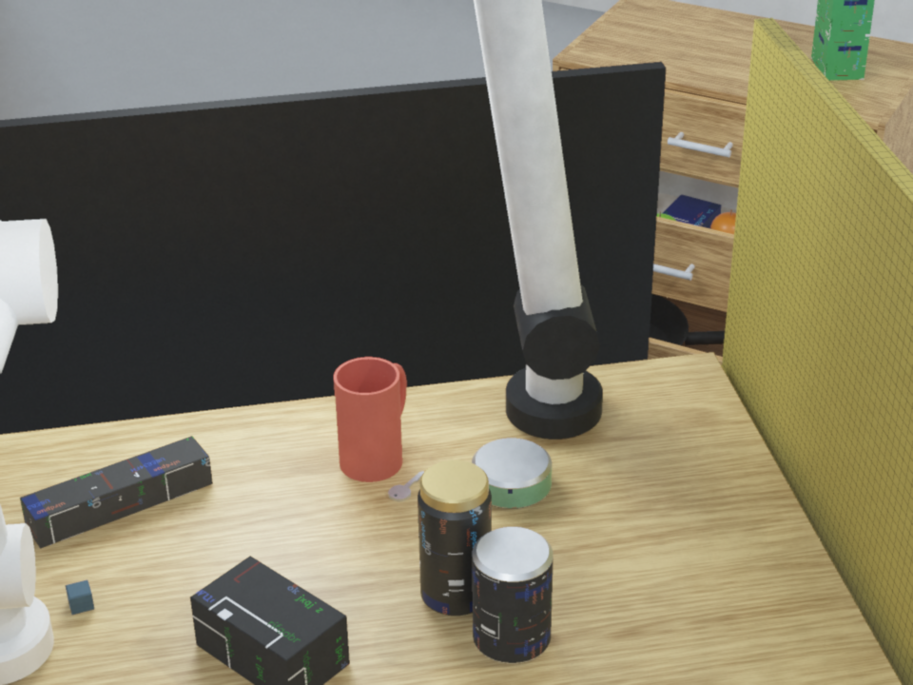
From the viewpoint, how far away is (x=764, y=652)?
1.542 metres

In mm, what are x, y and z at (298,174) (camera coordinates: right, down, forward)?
(-197, -209, 2049)

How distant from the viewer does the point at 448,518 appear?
1.514 metres

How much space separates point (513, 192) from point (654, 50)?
1.079 m

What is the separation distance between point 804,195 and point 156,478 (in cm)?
72.6

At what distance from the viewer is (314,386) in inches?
87.71

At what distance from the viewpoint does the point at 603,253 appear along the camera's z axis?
86.47 inches

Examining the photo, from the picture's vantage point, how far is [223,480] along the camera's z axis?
1.766 metres

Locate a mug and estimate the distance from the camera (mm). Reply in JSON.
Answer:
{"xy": [370, 418], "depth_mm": 1715}

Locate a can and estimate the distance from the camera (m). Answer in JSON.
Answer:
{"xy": [512, 595], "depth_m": 1.480}

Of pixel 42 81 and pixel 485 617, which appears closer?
pixel 485 617

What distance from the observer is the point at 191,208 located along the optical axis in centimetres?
204.8

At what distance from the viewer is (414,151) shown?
81.16 inches

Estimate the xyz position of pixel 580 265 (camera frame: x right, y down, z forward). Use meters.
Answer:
(0.166, -0.102, 2.200)

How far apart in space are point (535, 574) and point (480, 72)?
120.55 inches

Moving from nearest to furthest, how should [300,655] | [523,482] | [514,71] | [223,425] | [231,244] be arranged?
[300,655]
[514,71]
[523,482]
[223,425]
[231,244]

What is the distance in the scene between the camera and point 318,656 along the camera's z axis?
4.885 feet

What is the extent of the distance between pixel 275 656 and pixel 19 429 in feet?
2.770

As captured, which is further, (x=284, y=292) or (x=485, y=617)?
(x=284, y=292)
